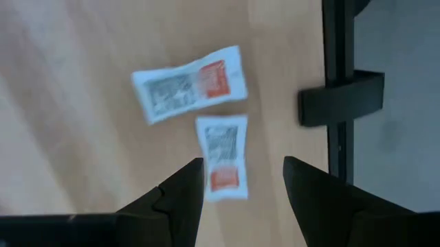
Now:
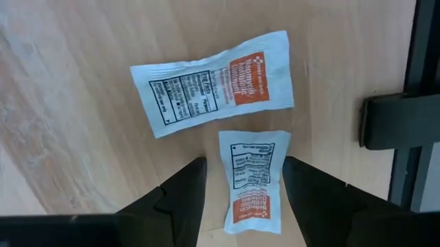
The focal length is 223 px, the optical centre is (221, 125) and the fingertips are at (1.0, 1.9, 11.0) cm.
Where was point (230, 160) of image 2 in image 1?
[205, 140]
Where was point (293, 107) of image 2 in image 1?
[247, 98]
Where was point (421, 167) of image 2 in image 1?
[349, 139]
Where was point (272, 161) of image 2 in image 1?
[237, 140]
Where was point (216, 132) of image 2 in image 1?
[195, 119]
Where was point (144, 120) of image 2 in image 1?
[141, 111]
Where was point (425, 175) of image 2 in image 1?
[352, 145]
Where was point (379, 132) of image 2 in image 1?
[313, 114]
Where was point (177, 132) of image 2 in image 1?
[166, 120]
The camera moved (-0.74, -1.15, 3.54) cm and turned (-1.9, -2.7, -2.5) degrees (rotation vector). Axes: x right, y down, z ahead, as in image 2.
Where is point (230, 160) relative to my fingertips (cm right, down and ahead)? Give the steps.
In image 1: (205, 140)
Lens distortion: small
Without the rotation = (205, 140) rotated by (1.9, 2.7, 2.5) degrees = (215, 132)
Parallax in y = 132 − 160 = -28 px
Pixels from centre = 132 − 125 = 7 px
Depth = (focal length × move down − pixels from centre × move ahead) ÷ parallax = (223 × (-1.15) − 7 × 3.54) ÷ (-28) = (-256.45 − 24.78) ÷ (-28) = -281.23 ÷ (-28) = 10.0 cm
Right of the camera = (x − centre x) × depth ÷ focal length = (230 − 221) × 10.0 ÷ 223 = 0.4 cm
Down from the camera = (y − centre y) × depth ÷ focal length = (160 − 125) × 10.0 ÷ 223 = 1.6 cm
Offset = (right, down, depth) − fingertips = (0.4, 1.6, 10.0) − (1.0, 1.9, 11.0) = (-0.6, -0.3, -1.0) cm
Would the fingertips close on that exact spot? yes
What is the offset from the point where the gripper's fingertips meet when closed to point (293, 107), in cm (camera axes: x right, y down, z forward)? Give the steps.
In image 1: (247, 98)
Lens distortion: small
Without the rotation = (247, 98) rotated by (1.9, 2.7, 2.5) degrees = (259, 92)
Parallax in x = 259 − 293 = -34 px
Pixels from centre = 259 − 221 = 38 px
Depth = (focal length × move right − pixels from centre × move ahead) ÷ parallax = (223 × (-0.74) − 38 × 3.54) ÷ (-34) = (-165.02 − 134.52) ÷ (-34) = -299.54 ÷ (-34) = 8.8 cm
Right of the camera = (x − centre x) × depth ÷ focal length = (293 − 221) × 8.8 ÷ 223 = 2.8 cm
Down from the camera = (y − centre y) × depth ÷ focal length = (107 − 125) × 8.8 ÷ 223 = -0.7 cm
Offset = (right, down, depth) − fingertips = (2.8, -0.7, 8.8) − (1.0, 1.9, 11.0) = (1.8, -2.6, -2.2) cm
Would the fingertips close on that exact spot? no
